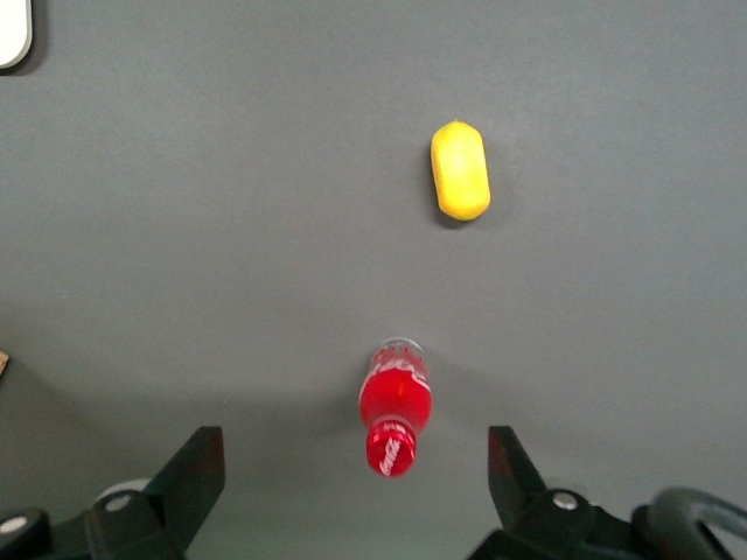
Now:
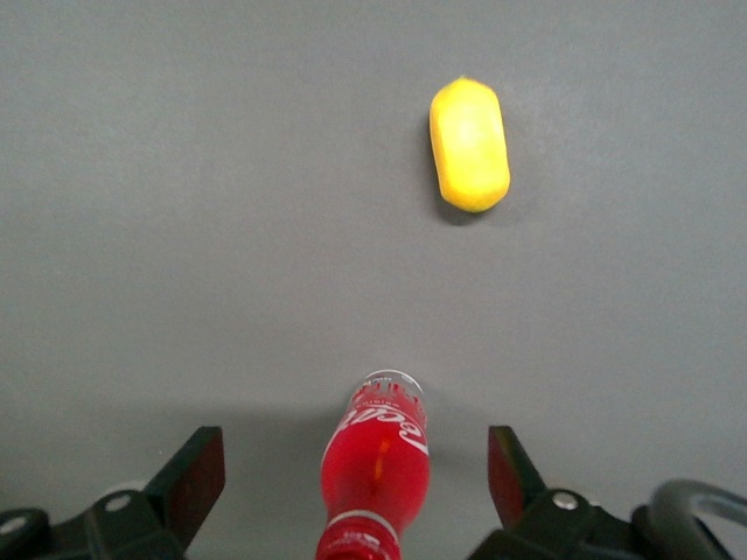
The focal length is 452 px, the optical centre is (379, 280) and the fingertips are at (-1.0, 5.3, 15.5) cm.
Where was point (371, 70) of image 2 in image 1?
[386, 109]
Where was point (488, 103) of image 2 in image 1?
[474, 141]
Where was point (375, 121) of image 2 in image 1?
[387, 148]
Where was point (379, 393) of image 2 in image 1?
[395, 354]
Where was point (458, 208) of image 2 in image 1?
[452, 217]
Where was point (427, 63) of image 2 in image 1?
[429, 105]
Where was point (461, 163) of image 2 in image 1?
[454, 186]
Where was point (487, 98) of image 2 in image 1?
[473, 138]
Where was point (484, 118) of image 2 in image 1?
[471, 153]
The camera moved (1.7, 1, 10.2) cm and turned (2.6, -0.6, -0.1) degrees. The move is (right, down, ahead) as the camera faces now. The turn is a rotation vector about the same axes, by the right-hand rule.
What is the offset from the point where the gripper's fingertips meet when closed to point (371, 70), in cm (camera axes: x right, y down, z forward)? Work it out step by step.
Same point in image 1: (386, 109)
Lens distortion: small
Corrected for the turn = (386, 109) rotated by (-2.6, 0.6, 0.1) degrees = (391, 132)
Shift in y = 132 - 70 = 62 px
Pixels from centre = 132 - 280 = -148 px
Depth = (focal length * move down - pixels from centre * move ahead) / shift = (452 * 1 - (-148) * 10.2) / 62 = (452 - (-1509.6)) / 62 = 1961.6 / 62 = 31.6 cm
Right of the camera = (x - centre x) * depth / focal length = (371 - 379) * 31.6 / 452 = -0.6 cm
Down from the camera = (y - centre y) * depth / focal length = (70 - 280) * 31.6 / 452 = -14.7 cm
From the fingertips = (right, down, depth) - fingertips = (-0.6, -14.7, 31.6) - (-1.0, 5.3, 15.5) = (0.4, -20.0, 16.1) cm
Between the fingers? no
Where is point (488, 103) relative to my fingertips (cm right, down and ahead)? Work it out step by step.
Same point in image 1: (474, 141)
Lens distortion: small
Corrected for the turn = (474, 141) rotated by (-2.6, 0.6, 0.1) degrees = (478, 163)
Shift in y = 163 - 103 = 60 px
Pixels from centre = 163 - 280 = -117 px
Depth = (focal length * move down - pixels from centre * move ahead) / shift = (452 * 1 - (-117) * 10.2) / 60 = (452 - (-1193.4)) / 60 = 1645.4 / 60 = 27.4 cm
Right of the camera = (x - centre x) * depth / focal length = (488 - 379) * 27.4 / 452 = 6.6 cm
Down from the camera = (y - centre y) * depth / focal length = (103 - 280) * 27.4 / 452 = -10.7 cm
From the fingertips = (right, down, depth) - fingertips = (6.6, -10.7, 27.4) - (-1.0, 5.3, 15.5) = (7.6, -16.0, 11.9) cm
Between the fingers? no
